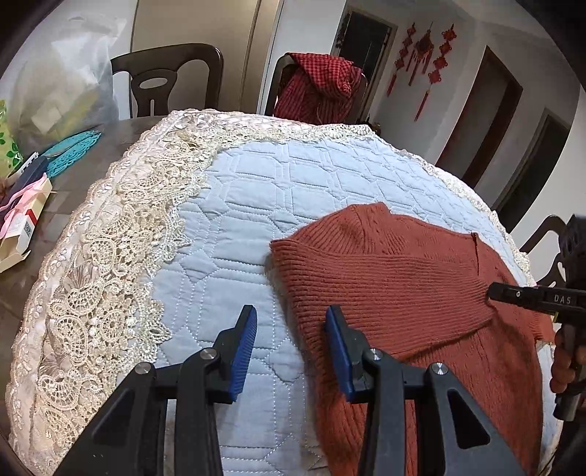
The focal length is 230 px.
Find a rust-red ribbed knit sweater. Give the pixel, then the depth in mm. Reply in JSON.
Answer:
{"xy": [403, 293], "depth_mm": 156}

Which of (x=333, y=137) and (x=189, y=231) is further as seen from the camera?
(x=333, y=137)

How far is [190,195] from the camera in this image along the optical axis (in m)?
0.194

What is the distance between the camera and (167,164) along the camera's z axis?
0.748ft

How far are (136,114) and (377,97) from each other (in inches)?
133.49

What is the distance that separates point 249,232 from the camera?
18.0cm

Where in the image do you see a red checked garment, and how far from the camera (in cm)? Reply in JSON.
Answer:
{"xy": [315, 88], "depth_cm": 70.9}

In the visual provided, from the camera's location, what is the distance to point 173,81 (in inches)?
16.61

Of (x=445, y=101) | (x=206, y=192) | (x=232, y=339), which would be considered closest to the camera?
(x=232, y=339)

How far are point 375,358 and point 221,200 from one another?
17.9 cm

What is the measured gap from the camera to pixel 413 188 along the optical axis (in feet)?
1.029

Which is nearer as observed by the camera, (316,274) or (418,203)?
(316,274)

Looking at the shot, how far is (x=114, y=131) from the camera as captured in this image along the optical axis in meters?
0.306

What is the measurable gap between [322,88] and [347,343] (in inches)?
35.41

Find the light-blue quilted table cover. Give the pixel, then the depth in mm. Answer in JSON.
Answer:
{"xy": [256, 205], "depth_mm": 203}

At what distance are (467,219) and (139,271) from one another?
465 millimetres

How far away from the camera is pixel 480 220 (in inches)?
13.10

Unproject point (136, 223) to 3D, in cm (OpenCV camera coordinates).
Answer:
(-13.4, -2.6, 16.4)

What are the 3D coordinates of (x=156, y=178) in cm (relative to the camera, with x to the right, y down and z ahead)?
(-14.5, -8.1, 20.7)

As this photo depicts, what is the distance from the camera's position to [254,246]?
6.75 inches

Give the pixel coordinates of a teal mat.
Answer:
(73, 154)
